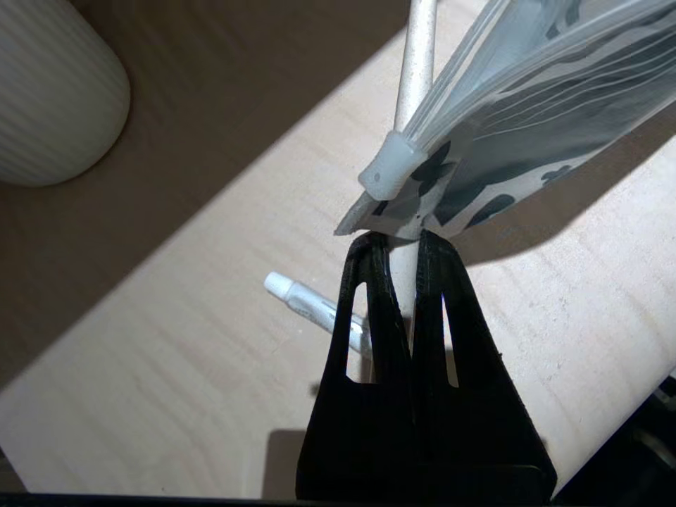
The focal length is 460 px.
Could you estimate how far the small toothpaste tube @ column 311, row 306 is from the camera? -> Somewhere near 20 centimetres.
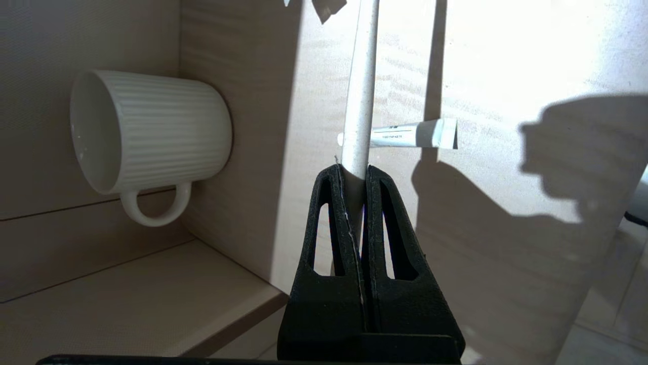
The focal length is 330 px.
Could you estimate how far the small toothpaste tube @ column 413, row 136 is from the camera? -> Somewhere near 20 centimetres.
